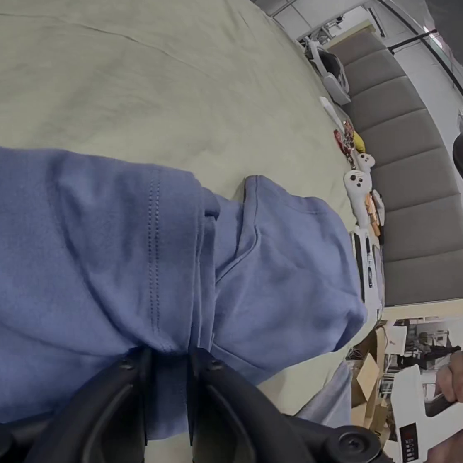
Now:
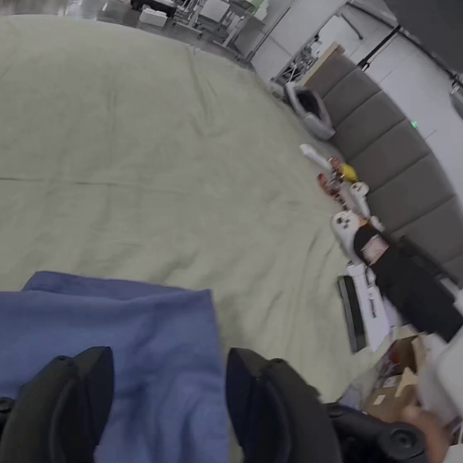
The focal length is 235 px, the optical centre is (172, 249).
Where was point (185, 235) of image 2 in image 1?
[216, 118]
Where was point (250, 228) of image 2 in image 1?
[280, 143]
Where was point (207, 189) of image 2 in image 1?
[239, 86]
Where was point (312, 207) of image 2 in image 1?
[330, 155]
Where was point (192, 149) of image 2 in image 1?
[223, 47]
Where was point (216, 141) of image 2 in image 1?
[246, 53]
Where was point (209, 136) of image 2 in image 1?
[240, 46]
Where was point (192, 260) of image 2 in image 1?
[223, 147]
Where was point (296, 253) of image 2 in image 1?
[319, 189]
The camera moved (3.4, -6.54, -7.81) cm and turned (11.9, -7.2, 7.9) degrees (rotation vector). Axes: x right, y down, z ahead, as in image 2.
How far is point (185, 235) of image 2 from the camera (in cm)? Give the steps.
Match in image 1: (216, 118)
Lens distortion: too large to triangulate
Depth by eye: about 27.9 cm
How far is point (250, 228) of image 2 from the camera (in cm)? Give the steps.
Match in image 1: (280, 143)
Lens distortion: too large to triangulate
Depth by eye: about 33.3 cm
